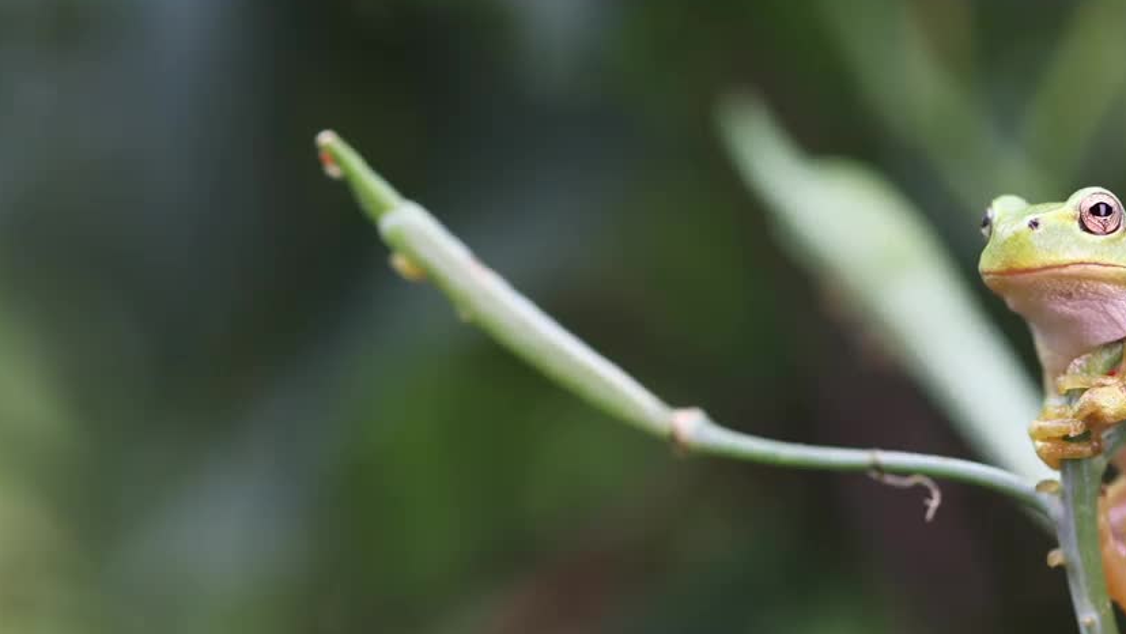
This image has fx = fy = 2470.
depth at the green plant stem at x=605, y=373: 152 mm
depth reading for point x=1009, y=238: 142 mm
point x=1047, y=279 z distance from camera: 143 mm
camera-to-point x=1004, y=238 distance: 143 mm
